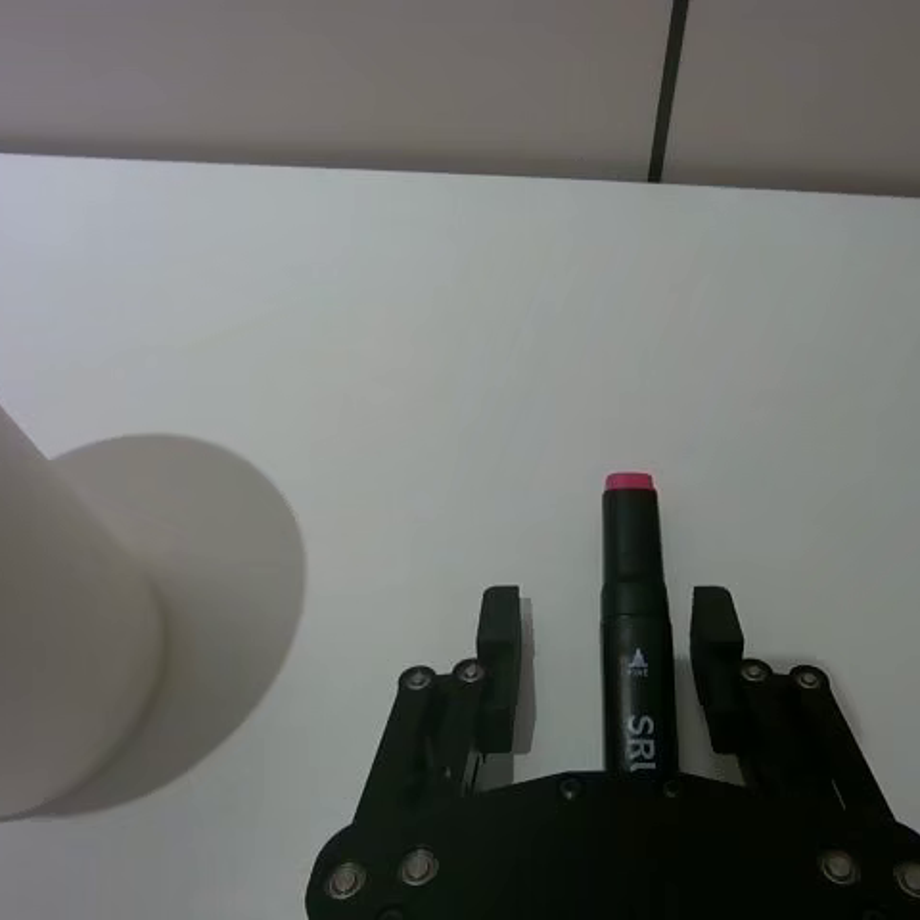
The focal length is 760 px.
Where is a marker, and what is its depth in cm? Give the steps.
Position in the image: (639, 662)
Edges: (602, 625), (669, 623)
Span in the image = sqrt((669 - 602)**2 + (625 - 623)**2) = 67 px
Actual span ~ 1.4 cm
Distance = focal length * actual span / span in the image = 760 * 1.4 / 67 = 15.9 cm
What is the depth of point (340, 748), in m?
0.159
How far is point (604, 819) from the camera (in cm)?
9.9
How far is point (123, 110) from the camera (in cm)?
25.0
